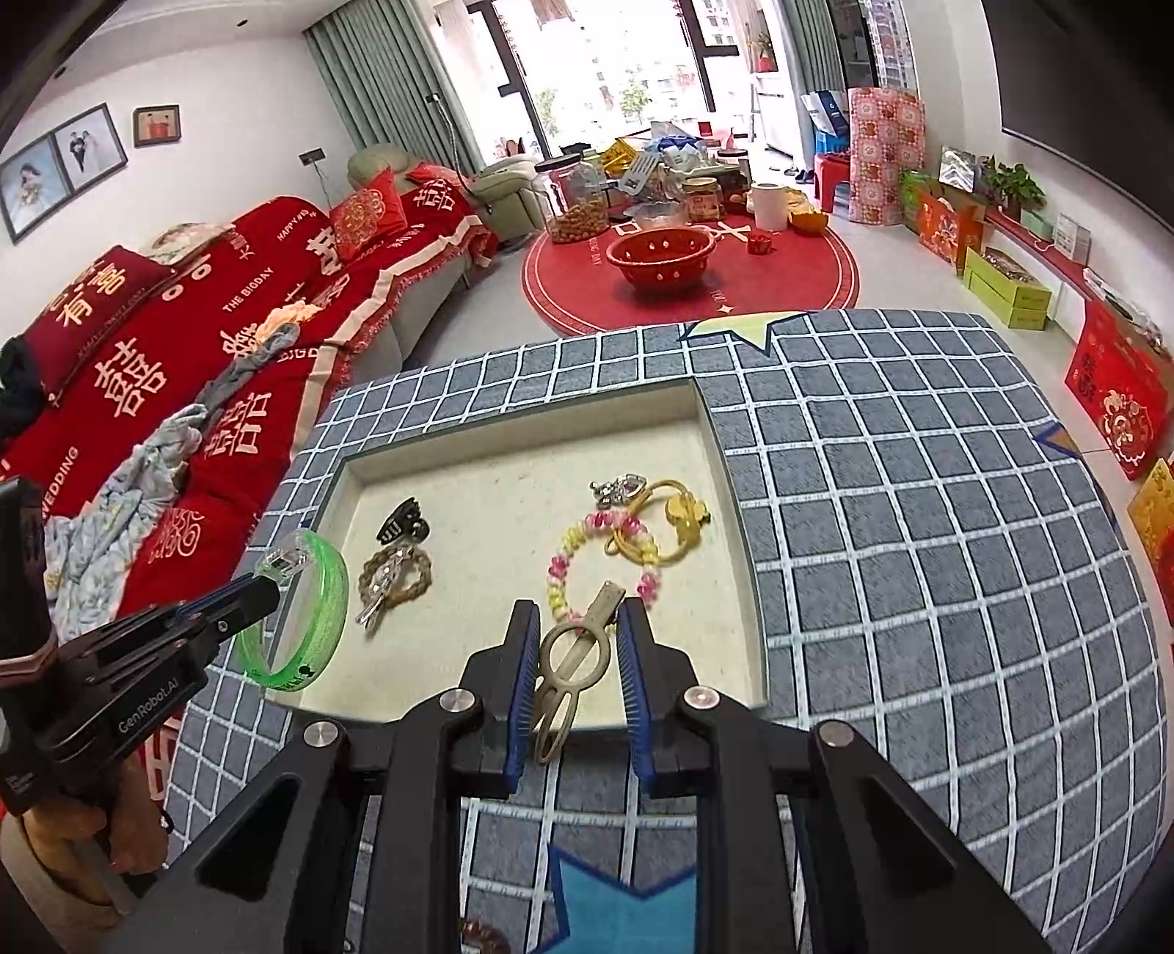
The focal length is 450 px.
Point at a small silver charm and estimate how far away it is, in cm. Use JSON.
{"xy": [617, 492], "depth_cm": 27.5}
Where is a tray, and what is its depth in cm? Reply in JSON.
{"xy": [499, 488], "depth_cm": 31.2}
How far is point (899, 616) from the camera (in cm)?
18.1
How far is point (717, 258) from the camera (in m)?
0.71
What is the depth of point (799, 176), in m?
2.29
